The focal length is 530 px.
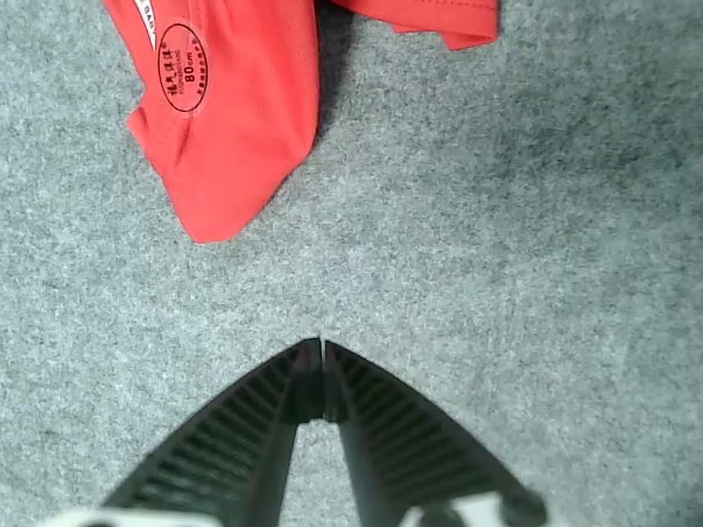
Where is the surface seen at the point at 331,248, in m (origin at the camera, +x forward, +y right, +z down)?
(0.229, -0.009, -0.006)

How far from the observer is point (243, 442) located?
9.4 centimetres

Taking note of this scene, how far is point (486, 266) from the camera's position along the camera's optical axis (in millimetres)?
216

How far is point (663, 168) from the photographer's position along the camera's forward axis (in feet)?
0.646

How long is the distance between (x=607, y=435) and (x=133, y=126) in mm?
233

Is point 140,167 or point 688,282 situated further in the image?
point 140,167

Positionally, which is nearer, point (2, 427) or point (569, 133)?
point (569, 133)

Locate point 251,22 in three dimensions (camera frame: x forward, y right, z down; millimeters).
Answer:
(201, -38, -91)

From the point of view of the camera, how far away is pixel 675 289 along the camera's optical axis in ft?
0.665

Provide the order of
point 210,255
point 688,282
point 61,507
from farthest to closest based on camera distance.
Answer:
point 61,507 > point 210,255 > point 688,282

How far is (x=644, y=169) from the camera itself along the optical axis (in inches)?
7.81

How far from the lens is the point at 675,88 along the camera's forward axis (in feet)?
0.629

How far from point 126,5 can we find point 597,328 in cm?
23.1

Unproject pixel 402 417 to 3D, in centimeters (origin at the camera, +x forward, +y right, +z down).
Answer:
(10.0, 1.0, 2.9)

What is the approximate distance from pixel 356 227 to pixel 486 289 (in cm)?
6.0

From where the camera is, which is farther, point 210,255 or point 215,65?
point 210,255

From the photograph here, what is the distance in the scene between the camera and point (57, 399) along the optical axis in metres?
0.274

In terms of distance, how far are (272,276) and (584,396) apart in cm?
14.1

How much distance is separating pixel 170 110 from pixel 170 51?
0.074 feet

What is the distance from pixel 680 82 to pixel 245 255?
184 millimetres

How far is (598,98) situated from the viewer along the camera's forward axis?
19.8 cm

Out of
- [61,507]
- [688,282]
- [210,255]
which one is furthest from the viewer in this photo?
[61,507]

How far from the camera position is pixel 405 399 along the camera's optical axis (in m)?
0.106
